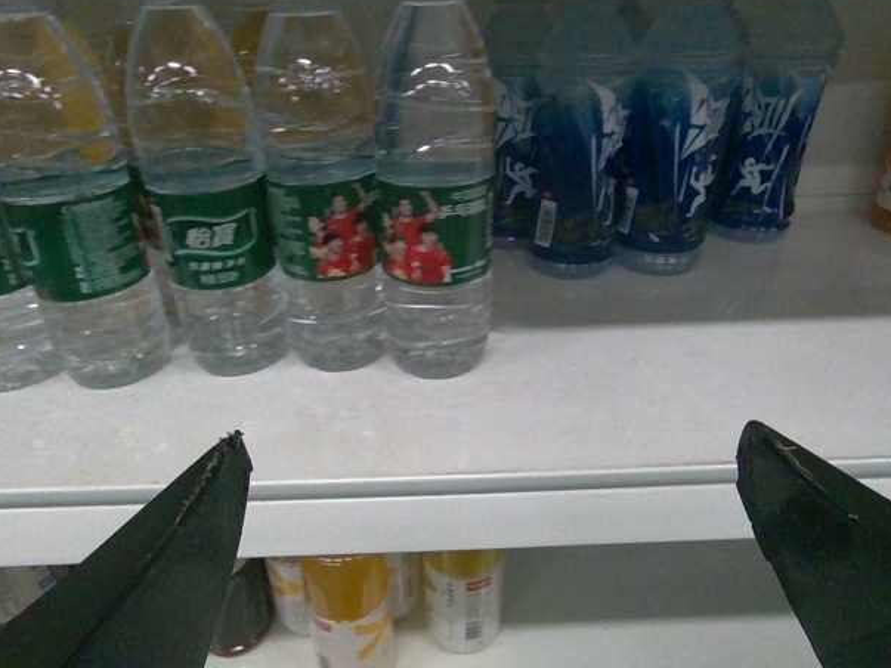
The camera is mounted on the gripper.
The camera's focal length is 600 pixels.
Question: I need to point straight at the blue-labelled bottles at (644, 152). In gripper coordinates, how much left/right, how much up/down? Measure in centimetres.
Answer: It's 14.6 cm to the right and 3.9 cm down in the gripper's frame.

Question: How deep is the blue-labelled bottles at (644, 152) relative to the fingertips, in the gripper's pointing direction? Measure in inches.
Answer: The blue-labelled bottles at (644, 152): 14.4 in.

